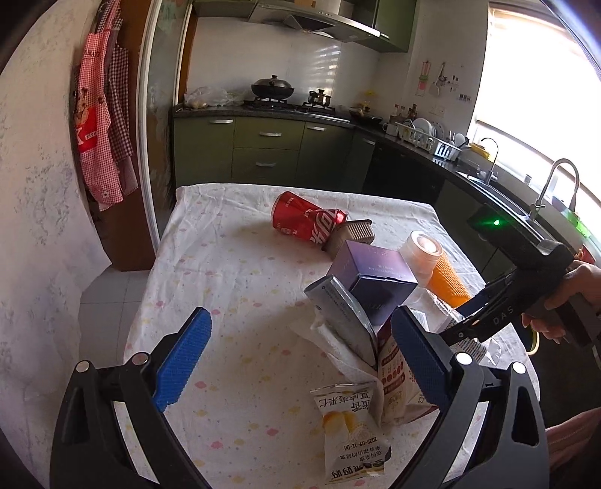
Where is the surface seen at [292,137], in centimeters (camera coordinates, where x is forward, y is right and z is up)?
(143.7, -4.2, 74.8)

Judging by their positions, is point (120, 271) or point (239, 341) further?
point (120, 271)

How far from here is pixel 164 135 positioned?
104.5cm

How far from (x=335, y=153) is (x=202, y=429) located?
1730 mm

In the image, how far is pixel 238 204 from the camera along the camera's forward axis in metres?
0.411

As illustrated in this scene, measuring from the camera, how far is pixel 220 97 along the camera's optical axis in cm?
134.2

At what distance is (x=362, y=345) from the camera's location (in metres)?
0.203

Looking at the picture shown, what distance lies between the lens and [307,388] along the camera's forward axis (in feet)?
0.620

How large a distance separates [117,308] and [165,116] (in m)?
1.075

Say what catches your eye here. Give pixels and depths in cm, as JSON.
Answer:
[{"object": "white-clothed table", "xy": [225, 271], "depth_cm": 28.9}, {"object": "snack packet", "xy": [353, 429], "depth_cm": 13.4}, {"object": "purple box", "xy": [376, 281], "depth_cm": 20.5}, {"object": "red cola can", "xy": [307, 221], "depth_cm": 33.5}, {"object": "sink counter", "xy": [488, 184], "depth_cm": 100.8}]

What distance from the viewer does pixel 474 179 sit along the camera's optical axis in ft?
3.040

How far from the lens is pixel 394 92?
1.575m

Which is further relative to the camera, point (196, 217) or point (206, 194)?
point (206, 194)

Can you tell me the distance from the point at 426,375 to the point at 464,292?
299 millimetres

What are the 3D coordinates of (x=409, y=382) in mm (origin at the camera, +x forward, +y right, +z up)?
(143, 88, -105)

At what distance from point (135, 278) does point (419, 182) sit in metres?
1.613

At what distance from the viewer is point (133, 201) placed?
0.830 m
